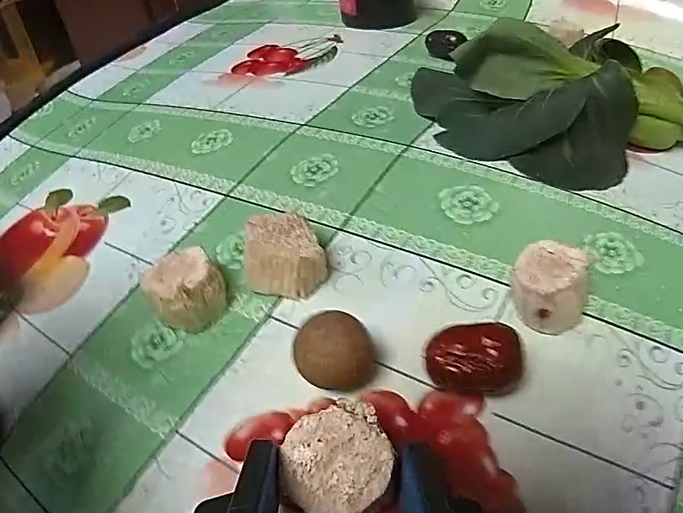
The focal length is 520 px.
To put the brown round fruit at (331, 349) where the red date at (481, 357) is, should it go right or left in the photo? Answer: right
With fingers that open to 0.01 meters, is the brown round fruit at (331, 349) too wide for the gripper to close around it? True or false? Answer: True.
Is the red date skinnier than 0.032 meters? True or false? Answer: True.
